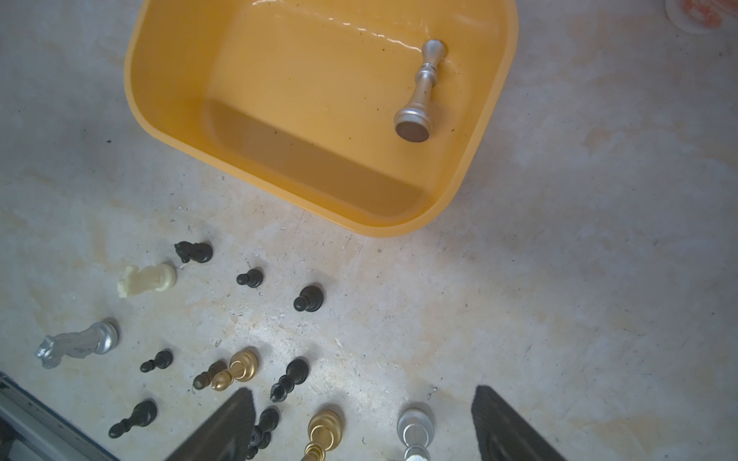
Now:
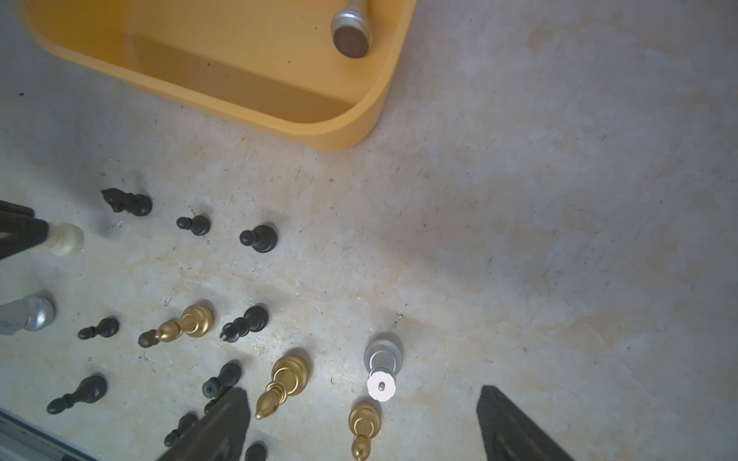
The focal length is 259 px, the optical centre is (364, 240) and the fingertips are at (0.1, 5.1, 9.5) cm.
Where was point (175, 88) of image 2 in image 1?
[247, 175]
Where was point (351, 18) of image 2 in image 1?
[415, 115]
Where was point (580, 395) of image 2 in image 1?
out of view
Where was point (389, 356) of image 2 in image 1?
[422, 430]
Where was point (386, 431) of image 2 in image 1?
out of view
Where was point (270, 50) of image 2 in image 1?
[333, 125]
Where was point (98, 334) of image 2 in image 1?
[156, 366]
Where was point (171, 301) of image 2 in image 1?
[221, 343]
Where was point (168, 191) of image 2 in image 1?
[227, 242]
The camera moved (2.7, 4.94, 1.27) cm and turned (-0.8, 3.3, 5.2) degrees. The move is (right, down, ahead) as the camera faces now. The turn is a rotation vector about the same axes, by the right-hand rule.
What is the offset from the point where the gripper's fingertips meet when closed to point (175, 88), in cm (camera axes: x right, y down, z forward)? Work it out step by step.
In image 1: (247, 175)
Lens distortion: small
With the camera's turn undone = (247, 175) rotated by (0.8, -3.3, -5.2) degrees = (222, 181)
Disparity in y = 181 - 88 = 93 px
Pixels from centre = 181 - 240 = -59 px
Depth = (focal length * move down - pixels from centre * move ahead) / disparity = (259 * 4.94 - (-59) * 1.27) / 93 = (1279.46 - (-74.93)) / 93 = 1354.39 / 93 = 14.6 cm
Right of the camera ≈ -10.7 cm
Down from the camera ≈ -8.1 cm
From the fingertips = (right, down, depth) - fingertips = (-10.7, -8.1, 14.6) - (0.1, 5.1, 9.5) = (-10.8, -13.2, 5.1) cm
Between the fingers? no
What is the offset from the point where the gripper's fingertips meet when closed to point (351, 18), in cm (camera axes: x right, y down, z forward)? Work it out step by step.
In image 1: (415, 115)
Lens distortion: small
With the camera's turn undone = (415, 115) rotated by (0.8, -3.3, -5.2) degrees = (388, 108)
Disparity in y = 108 - 18 = 90 px
Pixels from centre = 108 - 240 = -132 px
Depth = (focal length * move down - pixels from centre * move ahead) / disparity = (259 * 4.94 - (-132) * 1.27) / 90 = (1279.46 - (-167.64)) / 90 = 1447.1 / 90 = 16.1 cm
Right of the camera ≈ -0.8 cm
Down from the camera ≈ -12.9 cm
From the fingertips = (right, down, depth) - fingertips = (-0.8, -12.9, 16.1) - (0.1, 5.1, 9.5) = (-0.9, -18.0, 6.6) cm
Between the fingers? no
